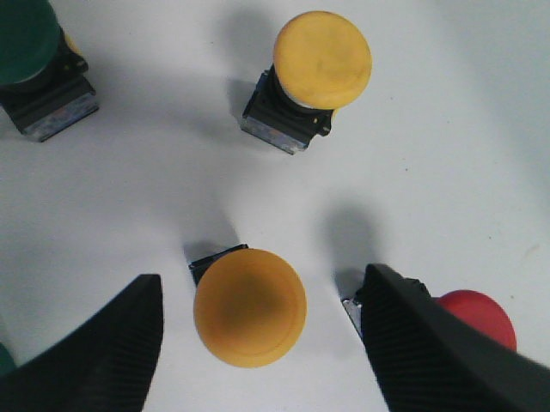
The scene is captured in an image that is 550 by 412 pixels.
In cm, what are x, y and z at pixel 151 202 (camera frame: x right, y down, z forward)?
(-6.5, 0.8, 22.2)

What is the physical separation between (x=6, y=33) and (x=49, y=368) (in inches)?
5.24

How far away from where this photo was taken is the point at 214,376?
218 millimetres

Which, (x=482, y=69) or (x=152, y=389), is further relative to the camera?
(x=482, y=69)

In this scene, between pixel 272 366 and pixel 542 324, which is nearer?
pixel 272 366

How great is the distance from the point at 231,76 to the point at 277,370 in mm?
163

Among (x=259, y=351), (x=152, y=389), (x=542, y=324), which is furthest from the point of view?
(x=542, y=324)

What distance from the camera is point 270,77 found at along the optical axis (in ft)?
0.62

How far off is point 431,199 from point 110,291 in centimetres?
18.9

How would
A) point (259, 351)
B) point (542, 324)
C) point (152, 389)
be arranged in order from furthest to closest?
point (542, 324), point (152, 389), point (259, 351)

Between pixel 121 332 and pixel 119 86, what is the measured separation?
176mm

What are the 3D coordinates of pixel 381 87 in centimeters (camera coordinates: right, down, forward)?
(6.6, -6.2, 26.2)

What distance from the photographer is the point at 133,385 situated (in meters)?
0.09

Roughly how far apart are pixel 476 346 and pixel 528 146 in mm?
248

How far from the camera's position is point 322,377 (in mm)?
228

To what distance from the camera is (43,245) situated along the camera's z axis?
0.686 ft

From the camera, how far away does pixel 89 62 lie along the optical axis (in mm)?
226

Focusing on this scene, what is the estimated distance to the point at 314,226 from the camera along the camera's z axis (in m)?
0.24

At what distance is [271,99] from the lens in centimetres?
19.4

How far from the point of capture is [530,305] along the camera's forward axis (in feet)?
0.86

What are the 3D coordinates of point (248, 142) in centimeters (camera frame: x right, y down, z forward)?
(-1.5, -2.5, 23.8)

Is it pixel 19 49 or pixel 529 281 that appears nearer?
pixel 19 49
